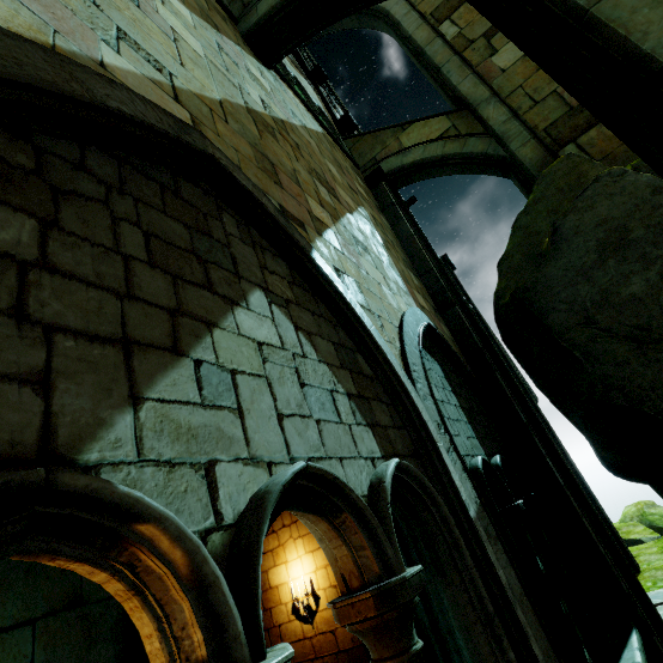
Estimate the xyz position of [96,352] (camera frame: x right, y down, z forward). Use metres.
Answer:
(-0.78, 0.07, 1.32)

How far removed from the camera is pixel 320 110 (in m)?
9.92

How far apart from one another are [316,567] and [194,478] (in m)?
8.32

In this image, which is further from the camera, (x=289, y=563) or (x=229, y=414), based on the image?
(x=289, y=563)

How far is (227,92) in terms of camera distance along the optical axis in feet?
13.8

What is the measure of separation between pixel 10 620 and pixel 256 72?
730 centimetres

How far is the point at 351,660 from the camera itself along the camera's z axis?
7248mm

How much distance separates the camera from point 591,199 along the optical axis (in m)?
5.50

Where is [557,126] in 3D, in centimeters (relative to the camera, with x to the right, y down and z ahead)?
(455, -411, 769)

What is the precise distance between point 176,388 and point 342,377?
4.62ft

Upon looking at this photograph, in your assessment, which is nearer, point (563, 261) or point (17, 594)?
point (17, 594)

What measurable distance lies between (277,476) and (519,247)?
6.56 meters

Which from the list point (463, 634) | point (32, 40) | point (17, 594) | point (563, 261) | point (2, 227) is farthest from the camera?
point (563, 261)

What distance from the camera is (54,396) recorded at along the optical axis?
1.14 meters

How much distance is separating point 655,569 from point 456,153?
10.9 meters

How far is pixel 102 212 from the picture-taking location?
1.73 m

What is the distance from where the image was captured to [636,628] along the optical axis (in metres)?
4.53

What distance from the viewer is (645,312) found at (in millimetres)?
4442

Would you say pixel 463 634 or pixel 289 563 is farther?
pixel 289 563

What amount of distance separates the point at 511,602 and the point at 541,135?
849cm

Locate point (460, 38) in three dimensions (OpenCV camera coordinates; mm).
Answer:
(3216, -7219, 9689)

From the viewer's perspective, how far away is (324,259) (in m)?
3.73

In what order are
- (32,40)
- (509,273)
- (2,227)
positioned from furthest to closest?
(509,273), (32,40), (2,227)
